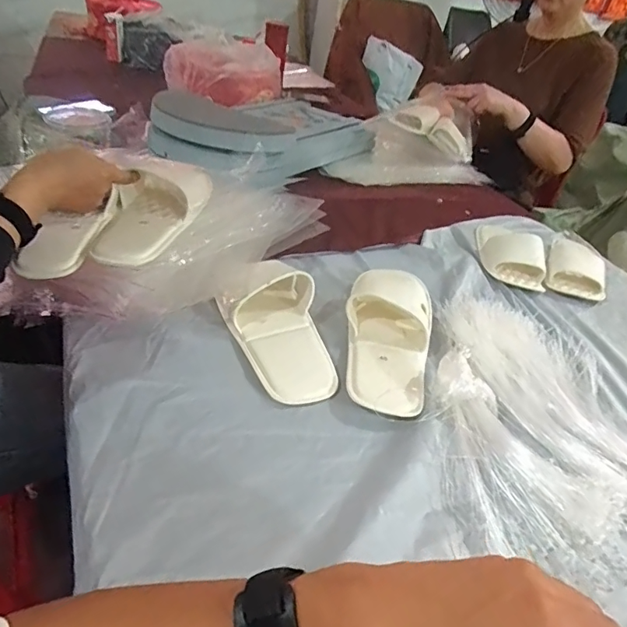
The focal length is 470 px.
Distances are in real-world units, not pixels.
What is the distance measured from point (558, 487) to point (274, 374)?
308 millimetres

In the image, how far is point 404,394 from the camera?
532 mm

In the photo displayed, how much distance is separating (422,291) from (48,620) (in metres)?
0.525

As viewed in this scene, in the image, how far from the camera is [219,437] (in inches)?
18.74

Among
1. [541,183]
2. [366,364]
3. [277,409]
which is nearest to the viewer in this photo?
[277,409]

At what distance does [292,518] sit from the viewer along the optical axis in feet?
1.347

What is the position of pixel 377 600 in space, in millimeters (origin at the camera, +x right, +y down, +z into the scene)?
(34, 152, 251)

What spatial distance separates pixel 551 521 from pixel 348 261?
46.6 cm

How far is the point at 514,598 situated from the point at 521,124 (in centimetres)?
124.1

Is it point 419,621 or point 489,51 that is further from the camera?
point 489,51

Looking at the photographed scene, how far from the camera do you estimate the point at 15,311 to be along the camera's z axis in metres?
0.610

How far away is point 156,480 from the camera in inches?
16.94

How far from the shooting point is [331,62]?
2466 mm

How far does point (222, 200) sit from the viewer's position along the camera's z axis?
70.5 cm

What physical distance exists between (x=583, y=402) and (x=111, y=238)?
610 mm

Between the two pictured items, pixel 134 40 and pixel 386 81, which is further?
pixel 386 81

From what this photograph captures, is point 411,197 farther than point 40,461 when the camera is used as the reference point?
Yes

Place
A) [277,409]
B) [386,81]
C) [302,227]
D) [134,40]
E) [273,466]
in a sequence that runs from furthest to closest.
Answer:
[386,81] > [134,40] > [302,227] > [277,409] > [273,466]

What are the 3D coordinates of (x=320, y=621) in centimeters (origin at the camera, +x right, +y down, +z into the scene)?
(0.4, 16.4, 25.2)

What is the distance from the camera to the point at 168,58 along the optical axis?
1224mm

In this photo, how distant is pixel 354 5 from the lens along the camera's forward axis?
2.347m

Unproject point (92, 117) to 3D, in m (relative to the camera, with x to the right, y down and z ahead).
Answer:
(-0.474, -0.421, 1.012)

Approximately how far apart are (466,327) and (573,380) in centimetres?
14.9
